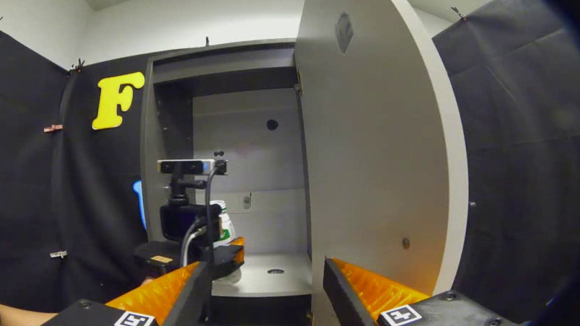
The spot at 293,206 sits 0.722 m from the camera.
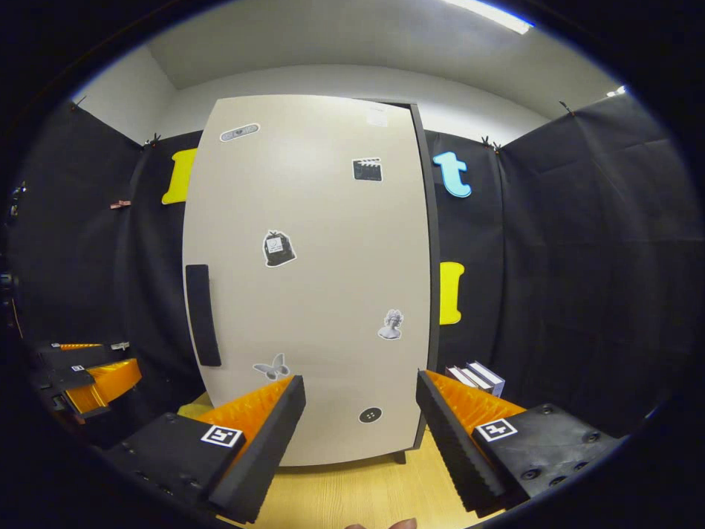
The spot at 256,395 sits 0.109 m from the camera.
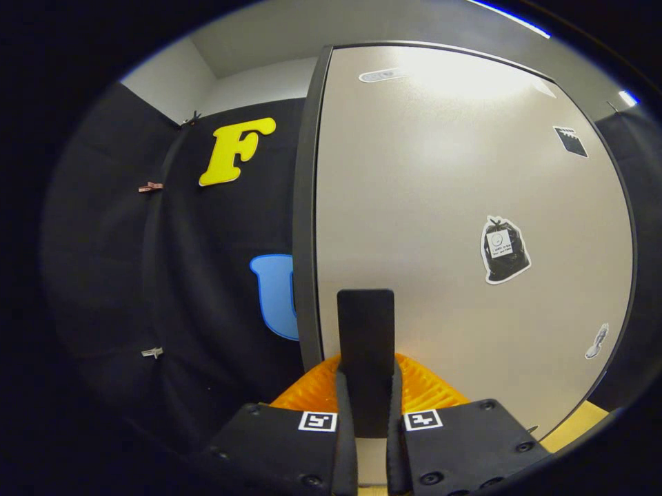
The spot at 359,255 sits 0.142 m from the camera.
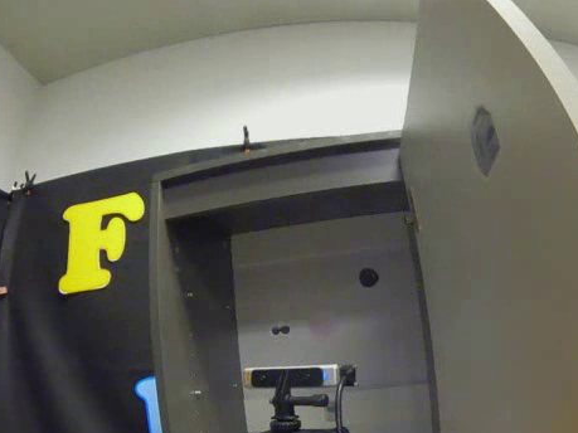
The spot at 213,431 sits 0.497 m from the camera.
